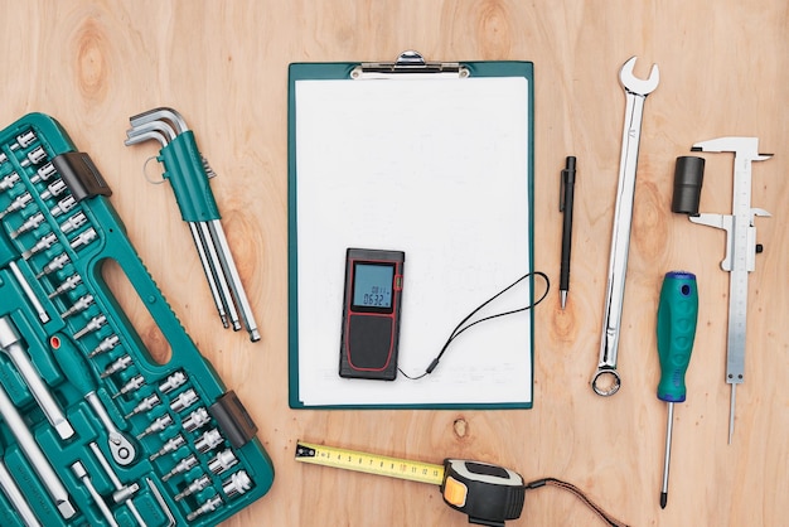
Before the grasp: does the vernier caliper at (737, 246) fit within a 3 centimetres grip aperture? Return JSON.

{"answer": false}

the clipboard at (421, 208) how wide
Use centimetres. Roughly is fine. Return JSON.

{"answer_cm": 22}

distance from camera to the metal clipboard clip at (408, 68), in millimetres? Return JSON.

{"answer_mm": 717}

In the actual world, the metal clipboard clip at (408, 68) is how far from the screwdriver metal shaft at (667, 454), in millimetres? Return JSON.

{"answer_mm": 422}

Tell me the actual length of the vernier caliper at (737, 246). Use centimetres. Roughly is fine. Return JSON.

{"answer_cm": 28}

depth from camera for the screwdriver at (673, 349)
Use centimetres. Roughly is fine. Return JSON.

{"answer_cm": 70}

